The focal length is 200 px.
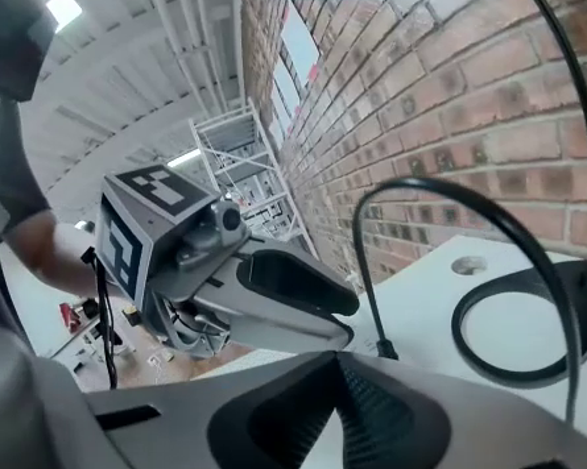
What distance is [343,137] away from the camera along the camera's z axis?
0.60 meters

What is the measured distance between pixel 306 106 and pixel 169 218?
839 millimetres

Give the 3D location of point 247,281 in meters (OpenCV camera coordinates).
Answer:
(-0.030, 0.030, 0.128)

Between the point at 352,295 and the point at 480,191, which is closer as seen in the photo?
the point at 352,295

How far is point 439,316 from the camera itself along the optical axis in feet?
0.58

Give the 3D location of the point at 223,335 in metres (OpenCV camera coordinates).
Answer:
(-0.056, 0.076, 0.142)

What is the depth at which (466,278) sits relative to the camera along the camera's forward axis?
20.4cm

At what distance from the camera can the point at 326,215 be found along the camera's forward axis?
112.1 centimetres

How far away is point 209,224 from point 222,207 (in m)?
0.02

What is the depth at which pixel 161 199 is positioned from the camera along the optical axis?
0.12 metres

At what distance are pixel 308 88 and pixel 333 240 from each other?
2.723ft

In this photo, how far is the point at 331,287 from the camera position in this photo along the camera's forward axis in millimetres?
147

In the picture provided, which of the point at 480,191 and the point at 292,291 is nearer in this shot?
the point at 292,291

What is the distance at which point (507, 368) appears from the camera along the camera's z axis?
0.08 metres

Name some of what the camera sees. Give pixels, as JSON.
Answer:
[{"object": "plug", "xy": [384, 345]}]

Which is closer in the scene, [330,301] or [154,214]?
[154,214]

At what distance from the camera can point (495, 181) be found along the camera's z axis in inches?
8.04

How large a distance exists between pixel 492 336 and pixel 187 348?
0.857 ft
